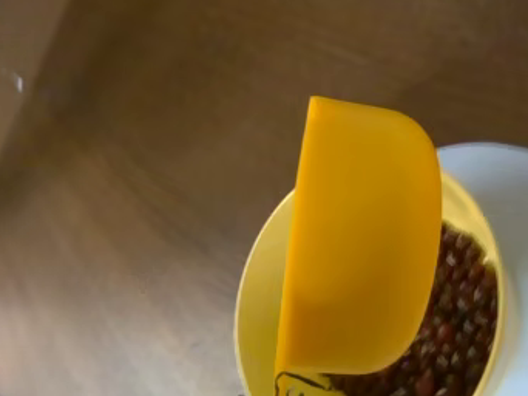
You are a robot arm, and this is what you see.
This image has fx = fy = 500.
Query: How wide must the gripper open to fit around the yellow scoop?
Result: Approximately 35 millimeters.
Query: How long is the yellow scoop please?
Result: Around 64 millimeters, longest side.
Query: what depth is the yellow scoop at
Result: 115 millimeters.
